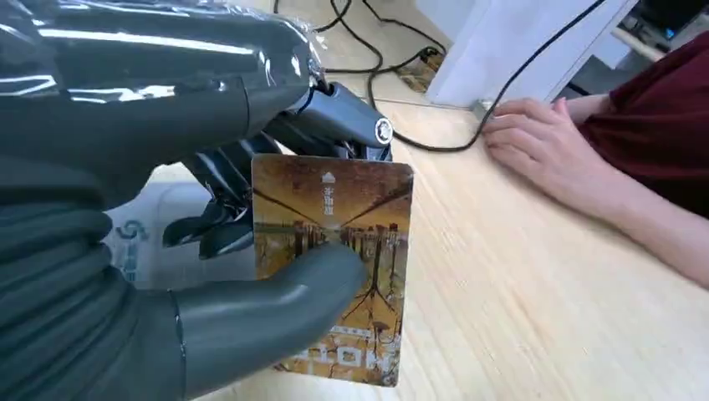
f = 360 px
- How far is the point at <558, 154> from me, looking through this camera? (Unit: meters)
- About 0.434 m
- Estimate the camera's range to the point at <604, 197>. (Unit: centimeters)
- About 43.5 cm
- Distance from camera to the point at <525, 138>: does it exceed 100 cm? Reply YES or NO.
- NO
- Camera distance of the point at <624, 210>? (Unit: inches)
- About 17.1 in
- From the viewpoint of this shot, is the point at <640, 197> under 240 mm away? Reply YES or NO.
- NO
